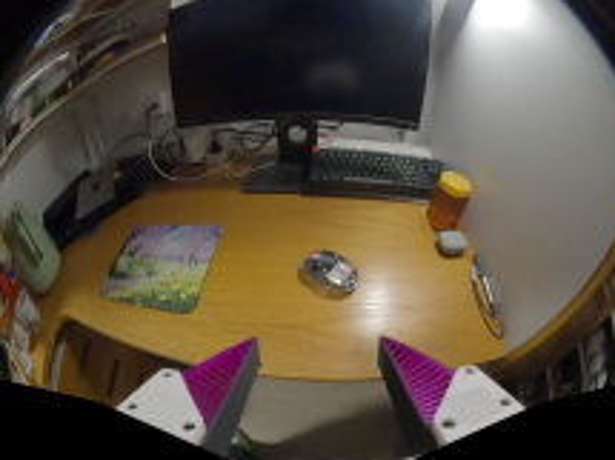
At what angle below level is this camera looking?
Approximately 44°
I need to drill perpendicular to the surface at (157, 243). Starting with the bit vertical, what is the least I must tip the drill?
Approximately 1°
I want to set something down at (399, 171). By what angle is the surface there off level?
Approximately 15°
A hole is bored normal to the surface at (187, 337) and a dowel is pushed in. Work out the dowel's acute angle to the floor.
Approximately 90°
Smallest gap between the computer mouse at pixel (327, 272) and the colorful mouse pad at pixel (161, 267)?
Approximately 173 millimetres
